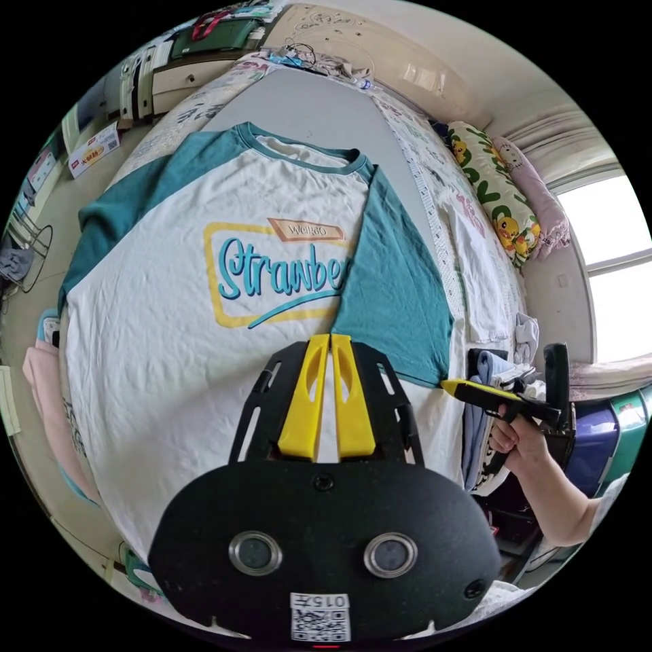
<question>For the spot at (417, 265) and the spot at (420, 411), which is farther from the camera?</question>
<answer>spot at (417, 265)</answer>
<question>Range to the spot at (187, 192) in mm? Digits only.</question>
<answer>173</answer>
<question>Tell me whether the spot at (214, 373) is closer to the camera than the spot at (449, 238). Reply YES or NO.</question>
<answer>YES</answer>
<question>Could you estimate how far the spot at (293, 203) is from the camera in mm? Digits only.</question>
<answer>233</answer>
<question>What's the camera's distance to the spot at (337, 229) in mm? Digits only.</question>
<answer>259</answer>
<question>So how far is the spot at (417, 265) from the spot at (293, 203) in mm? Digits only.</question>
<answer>239</answer>
